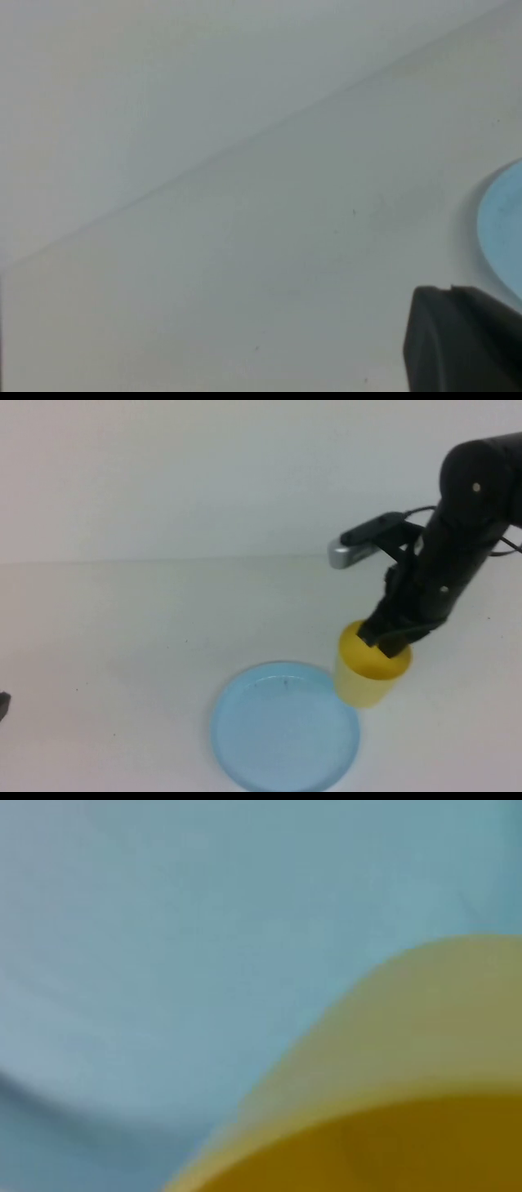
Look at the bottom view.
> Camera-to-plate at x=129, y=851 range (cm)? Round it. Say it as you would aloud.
twenty-six centimetres
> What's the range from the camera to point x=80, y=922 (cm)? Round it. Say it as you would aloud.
twenty-seven centimetres
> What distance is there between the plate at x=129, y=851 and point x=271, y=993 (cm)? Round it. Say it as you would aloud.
five centimetres
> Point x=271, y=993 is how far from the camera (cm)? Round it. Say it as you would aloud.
twenty-six centimetres
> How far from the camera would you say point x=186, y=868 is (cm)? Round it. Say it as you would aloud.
twenty-six centimetres
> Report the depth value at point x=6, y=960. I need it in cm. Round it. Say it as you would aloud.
twenty-seven centimetres
